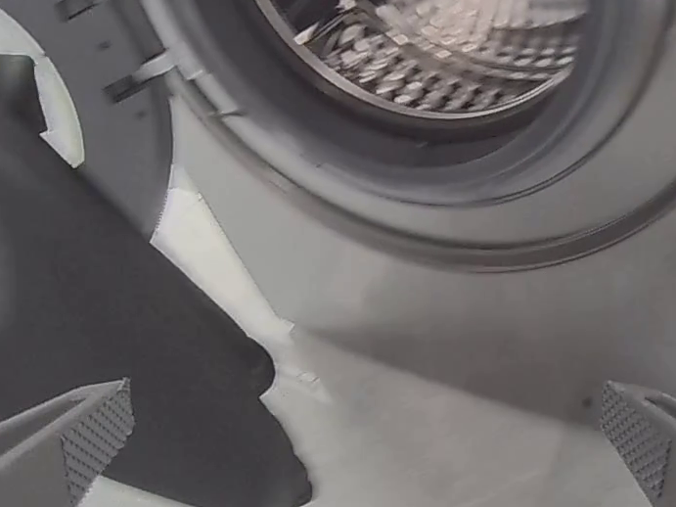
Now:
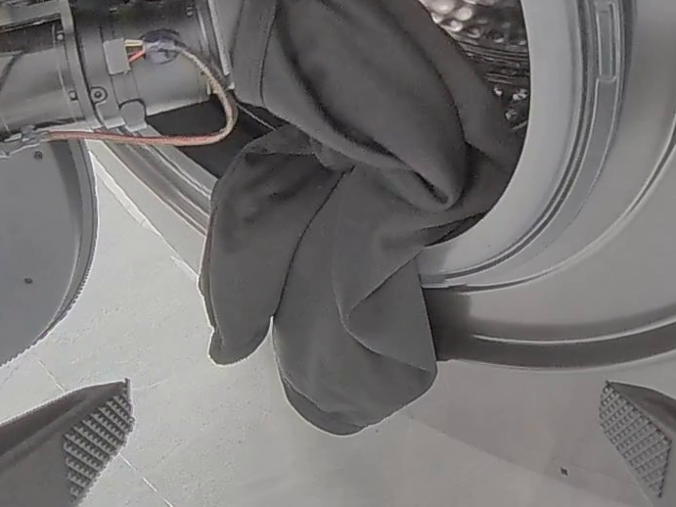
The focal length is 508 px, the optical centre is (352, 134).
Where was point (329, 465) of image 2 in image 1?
[361, 436]
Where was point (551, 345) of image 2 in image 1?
[588, 233]
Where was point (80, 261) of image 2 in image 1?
[152, 222]
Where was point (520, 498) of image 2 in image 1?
[545, 448]
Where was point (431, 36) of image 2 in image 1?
moved
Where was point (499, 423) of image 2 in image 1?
[531, 357]
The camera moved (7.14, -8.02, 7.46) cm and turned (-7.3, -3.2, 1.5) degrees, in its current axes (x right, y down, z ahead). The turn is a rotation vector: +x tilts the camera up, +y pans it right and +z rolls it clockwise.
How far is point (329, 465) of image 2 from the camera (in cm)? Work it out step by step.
Match in image 1: (361, 436)
Lens distortion: too large to triangulate
Estimated depth ≈ 47.3 cm
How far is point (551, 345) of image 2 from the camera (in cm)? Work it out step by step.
Match in image 1: (588, 233)
Lens distortion: too large to triangulate
Estimated depth ≈ 22.2 cm
